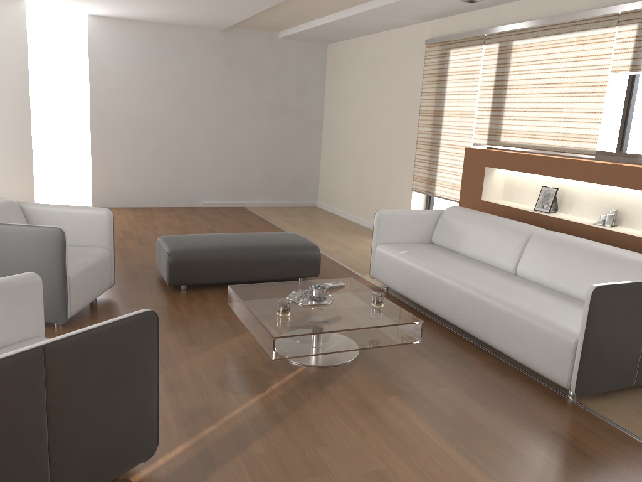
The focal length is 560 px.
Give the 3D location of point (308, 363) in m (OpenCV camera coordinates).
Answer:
(-0.07, 0.70, 3.20)

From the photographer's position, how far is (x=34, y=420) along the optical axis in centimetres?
170

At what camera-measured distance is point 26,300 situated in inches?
93.4

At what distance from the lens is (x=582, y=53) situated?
14.1 feet

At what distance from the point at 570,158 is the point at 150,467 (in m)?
3.86

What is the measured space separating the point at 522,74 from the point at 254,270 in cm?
288

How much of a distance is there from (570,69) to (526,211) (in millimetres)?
1179

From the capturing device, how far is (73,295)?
348cm

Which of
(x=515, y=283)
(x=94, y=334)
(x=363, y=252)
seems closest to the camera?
(x=94, y=334)

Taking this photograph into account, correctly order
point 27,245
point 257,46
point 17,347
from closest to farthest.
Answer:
point 17,347
point 27,245
point 257,46

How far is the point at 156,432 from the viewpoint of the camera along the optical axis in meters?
2.18

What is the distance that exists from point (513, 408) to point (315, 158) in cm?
647

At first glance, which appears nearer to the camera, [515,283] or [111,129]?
[515,283]

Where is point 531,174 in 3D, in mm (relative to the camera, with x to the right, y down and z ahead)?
(1901, -598, 5025)

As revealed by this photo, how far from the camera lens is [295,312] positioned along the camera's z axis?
10.4 ft

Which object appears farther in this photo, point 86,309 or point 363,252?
point 363,252

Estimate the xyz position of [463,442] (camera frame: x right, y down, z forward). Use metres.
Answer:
(0.64, 0.91, 2.51)

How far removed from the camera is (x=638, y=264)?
325cm

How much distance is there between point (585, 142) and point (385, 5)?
2412 millimetres

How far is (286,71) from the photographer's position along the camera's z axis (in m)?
8.35

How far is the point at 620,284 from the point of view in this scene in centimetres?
284

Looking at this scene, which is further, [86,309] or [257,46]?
[257,46]

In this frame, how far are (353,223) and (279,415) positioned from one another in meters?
5.23
